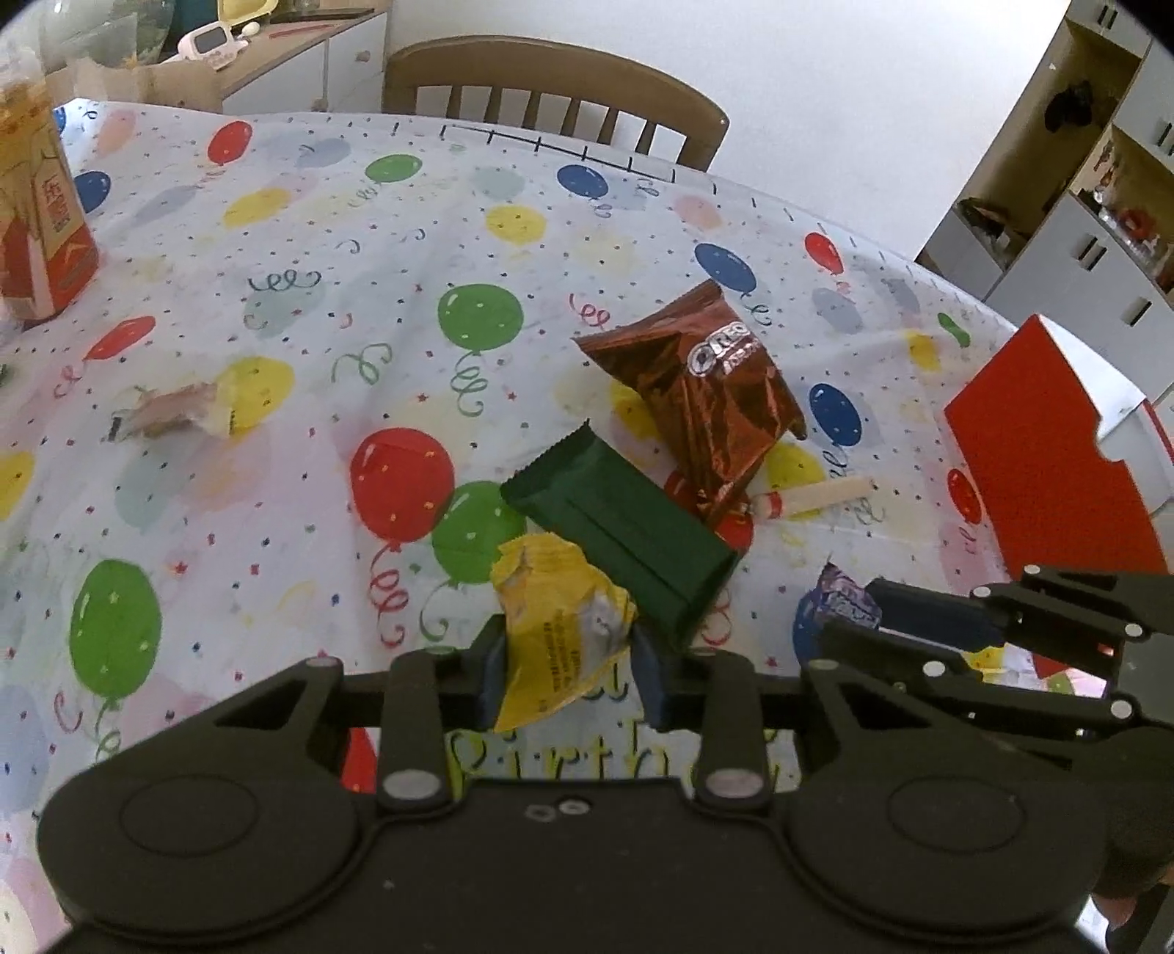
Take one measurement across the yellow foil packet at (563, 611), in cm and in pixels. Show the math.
Real size ≈ 4.4 cm
Opposite edges: (562, 539), (566, 704)
Apparent size = √((566 − 562)² + (704 − 539)²) = 165 px
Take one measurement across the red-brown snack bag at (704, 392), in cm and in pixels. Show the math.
Real size ≈ 7.4 cm
Opposite edges: (649, 316), (758, 466)
Apparent size = √((758 − 649)² + (466 − 316)²) = 185 px
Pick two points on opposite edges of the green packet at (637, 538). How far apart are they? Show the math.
Real size ≈ 8.4 cm
Opposite edges: (539, 455), (712, 602)
Apparent size = √((712 − 539)² + (602 − 455)²) = 227 px
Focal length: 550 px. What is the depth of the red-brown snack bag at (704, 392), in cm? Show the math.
Depth = focal length × real size / apparent size = 550 × 7.4 / 185 = 22.0 cm
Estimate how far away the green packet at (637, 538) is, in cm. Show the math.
Depth = focal length × real size / apparent size = 550 × 8.4 / 227 = 20.4 cm
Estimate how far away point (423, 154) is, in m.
0.32
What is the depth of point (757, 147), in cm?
88.8
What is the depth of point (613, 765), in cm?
16.0
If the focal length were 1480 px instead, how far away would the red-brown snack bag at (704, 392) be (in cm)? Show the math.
Depth = focal length × real size / apparent size = 1480 × 7.4 / 185 = 59.2 cm
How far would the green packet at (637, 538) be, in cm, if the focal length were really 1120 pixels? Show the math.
Depth = focal length × real size / apparent size = 1120 × 8.4 / 227 = 41.4 cm
